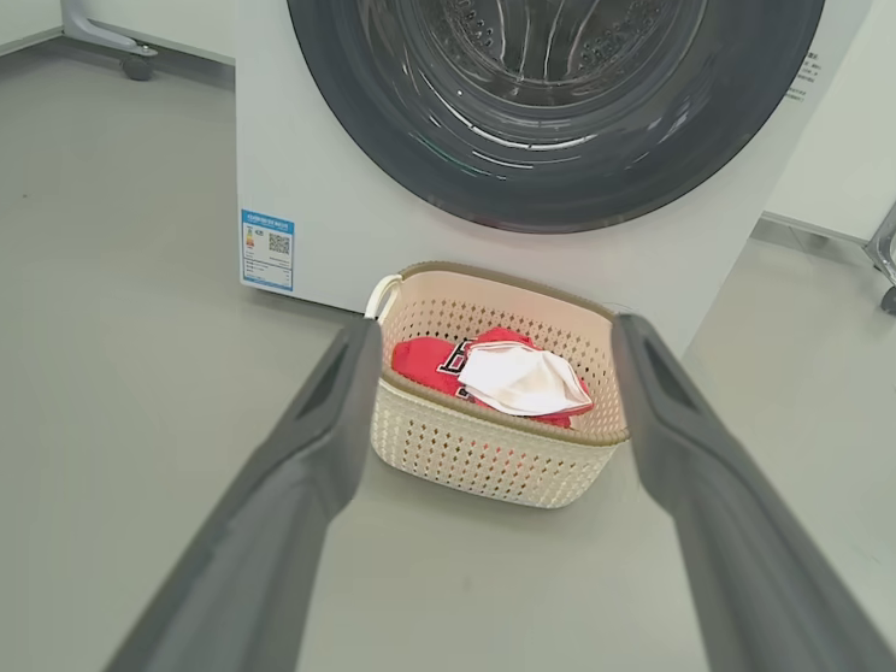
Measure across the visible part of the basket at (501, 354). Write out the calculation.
Physical span ≈ 23.9 cm
Edge pixels: (470, 491), (519, 279)
Span in pixels = √((519 − 470)² + (491 − 279)²) = 218 px
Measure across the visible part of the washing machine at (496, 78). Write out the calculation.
Physical span ≈ 57.1 cm
Edge pixels: (237, 78), (831, 78)
Span in pixels = 831 − 237 = 594 px
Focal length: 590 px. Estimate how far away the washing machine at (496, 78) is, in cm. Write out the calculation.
Distance from the camera = focal length × physical span ÷ span in pixels = 590 × 57.1 ÷ 594 = 56.7 cm
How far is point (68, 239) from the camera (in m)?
0.752
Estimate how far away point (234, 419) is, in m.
0.594
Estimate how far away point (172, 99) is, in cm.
114.9
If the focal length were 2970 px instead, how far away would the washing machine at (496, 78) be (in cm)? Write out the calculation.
Distance from the camera = focal length × physical span ÷ span in pixels = 2970 × 57.1 ÷ 594 = 285.5 cm
